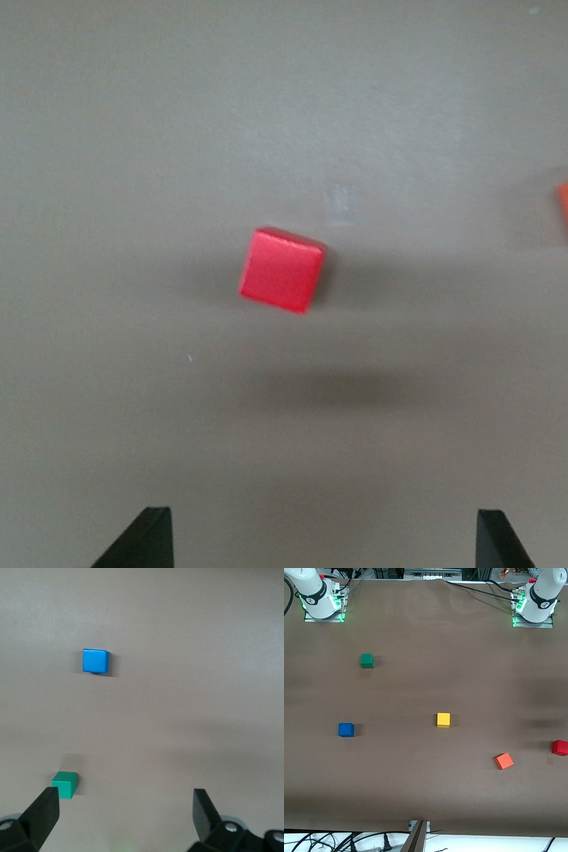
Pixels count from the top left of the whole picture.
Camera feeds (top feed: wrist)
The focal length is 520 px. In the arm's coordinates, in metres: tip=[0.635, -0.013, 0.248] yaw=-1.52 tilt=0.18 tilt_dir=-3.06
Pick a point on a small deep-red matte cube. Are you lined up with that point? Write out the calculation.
Small deep-red matte cube: at (283, 271)
Where the gripper would land: (343, 317)
Offset right in the picture ≈ -0.041 m
Offset up in the picture ≈ 0.046 m
Picture right, in the arm's axes = (cos(yaw), sin(yaw)) = (cos(-1.52), sin(-1.52)) = (0.051, -0.999)
Picture up, in the arm's axes = (-sin(yaw), cos(yaw)) = (0.999, 0.051)
Move = offset right × picture right + offset up × picture up = -0.041 × (0.051, -0.999) + 0.046 × (0.999, 0.051) = (0.044, 0.043) m
Target = tip + move = (0.635, -0.013) + (0.044, 0.043) = (0.679, 0.030) m
Length of the move = √(0.044² + 0.043²) = 0.062 m
Lined up (within 0.02 m)? 0.062 ≥ 0.02, so no
